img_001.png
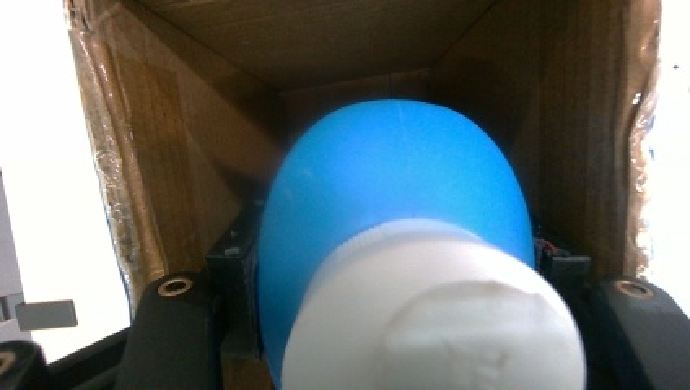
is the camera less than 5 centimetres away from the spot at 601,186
Nope
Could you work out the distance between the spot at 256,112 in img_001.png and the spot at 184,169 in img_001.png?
7.3 centimetres
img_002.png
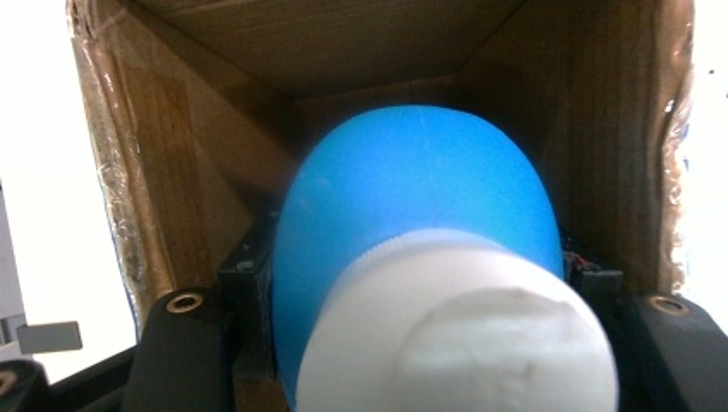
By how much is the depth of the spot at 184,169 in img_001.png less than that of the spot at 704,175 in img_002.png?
13.3 centimetres
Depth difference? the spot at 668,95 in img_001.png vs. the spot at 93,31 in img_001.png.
15.4 centimetres
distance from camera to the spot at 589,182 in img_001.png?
7.6 centimetres
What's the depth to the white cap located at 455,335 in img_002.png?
5.1 centimetres
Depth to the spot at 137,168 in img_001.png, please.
7.1 centimetres
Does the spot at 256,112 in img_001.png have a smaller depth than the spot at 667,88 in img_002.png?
Nope
